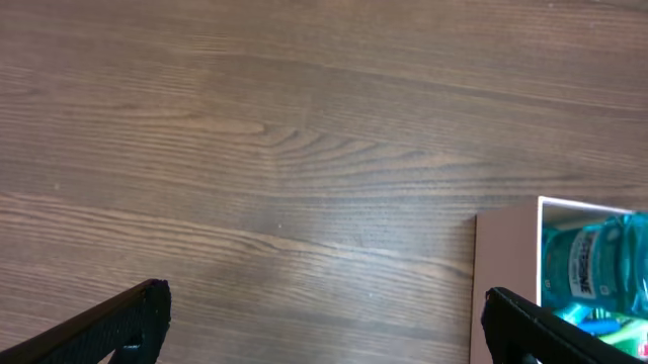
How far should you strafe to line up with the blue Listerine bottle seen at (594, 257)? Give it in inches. Close to 8.2 inches right.
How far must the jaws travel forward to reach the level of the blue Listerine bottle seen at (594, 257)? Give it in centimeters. The blue Listerine bottle seen at (594, 257) is 13.0 centimeters ahead.
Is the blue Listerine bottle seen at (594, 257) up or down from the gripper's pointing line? In the gripper's own frame, pointing straight at the blue Listerine bottle seen at (594, 257) requires the gripper to move down.
